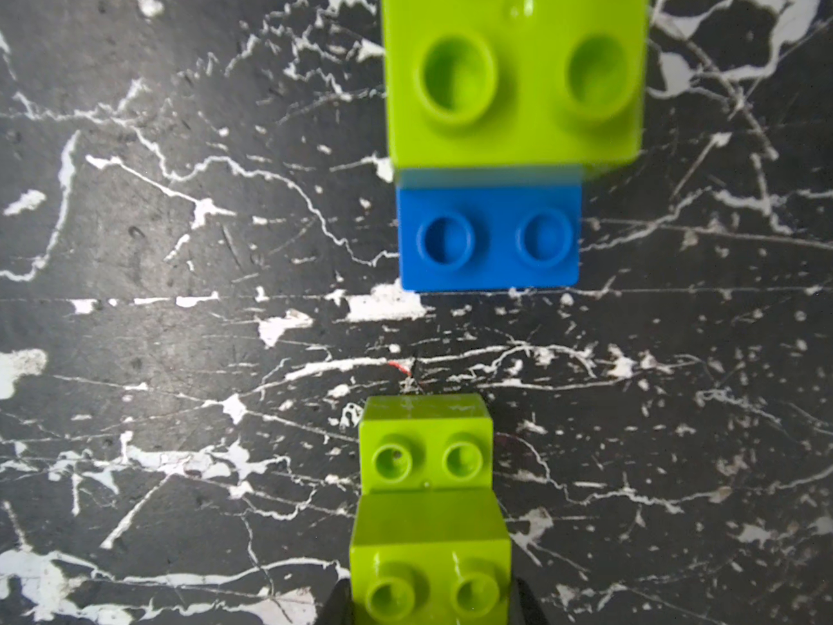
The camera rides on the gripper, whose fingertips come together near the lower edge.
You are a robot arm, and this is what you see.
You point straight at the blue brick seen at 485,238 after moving 0.8 cm to the right and 7.1 cm up.
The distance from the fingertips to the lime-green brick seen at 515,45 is 9.6 cm.
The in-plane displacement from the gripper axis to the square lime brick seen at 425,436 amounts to 0.3 cm to the left and 2.9 cm up.
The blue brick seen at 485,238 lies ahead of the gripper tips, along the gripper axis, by 1.2 cm.
